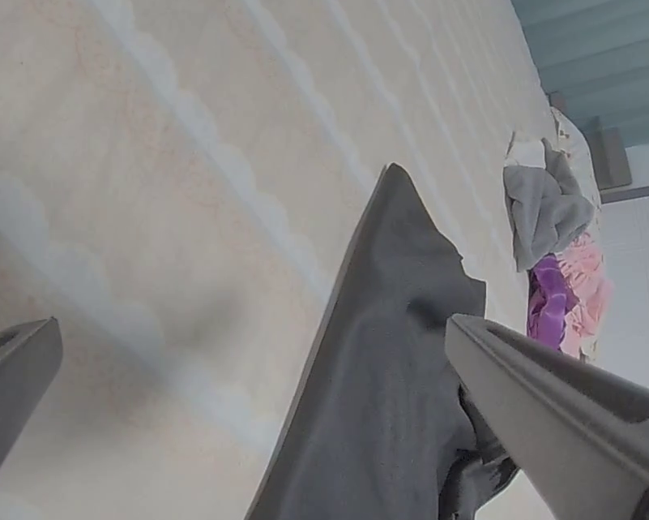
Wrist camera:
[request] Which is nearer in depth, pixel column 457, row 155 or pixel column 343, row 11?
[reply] Pixel column 343, row 11.
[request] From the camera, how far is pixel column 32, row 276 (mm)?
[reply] 108 mm.
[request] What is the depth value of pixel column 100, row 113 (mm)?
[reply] 122 mm.
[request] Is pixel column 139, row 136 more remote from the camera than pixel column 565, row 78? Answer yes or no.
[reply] No.
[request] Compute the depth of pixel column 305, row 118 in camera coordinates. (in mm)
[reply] 214 mm.
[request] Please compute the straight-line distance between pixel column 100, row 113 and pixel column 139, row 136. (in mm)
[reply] 17 mm.
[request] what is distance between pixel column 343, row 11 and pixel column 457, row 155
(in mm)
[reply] 214 mm.
